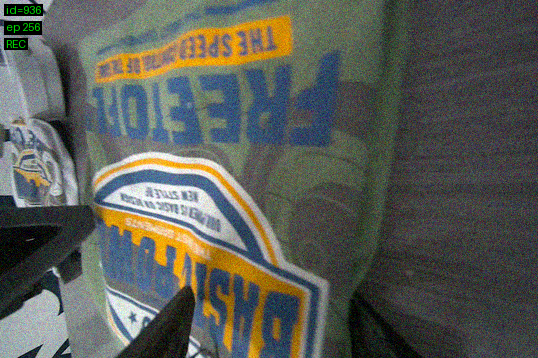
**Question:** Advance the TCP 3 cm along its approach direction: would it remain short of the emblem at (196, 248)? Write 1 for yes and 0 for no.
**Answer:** 0

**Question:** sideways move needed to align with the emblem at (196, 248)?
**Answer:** left 3.8 cm

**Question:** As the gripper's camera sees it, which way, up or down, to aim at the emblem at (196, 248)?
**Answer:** up

